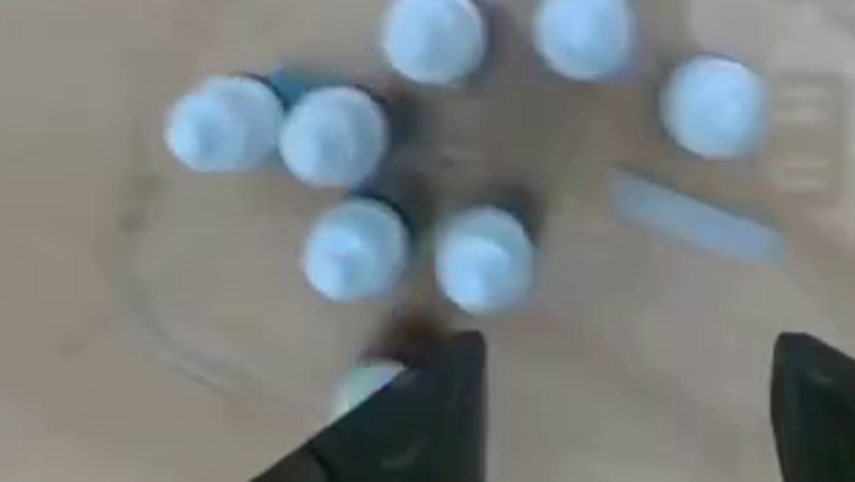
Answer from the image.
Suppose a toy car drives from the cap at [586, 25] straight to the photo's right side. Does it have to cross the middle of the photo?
no
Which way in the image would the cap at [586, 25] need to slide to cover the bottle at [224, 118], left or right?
left
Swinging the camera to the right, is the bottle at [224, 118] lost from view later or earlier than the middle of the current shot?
earlier
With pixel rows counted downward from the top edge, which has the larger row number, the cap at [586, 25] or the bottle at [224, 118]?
the bottle
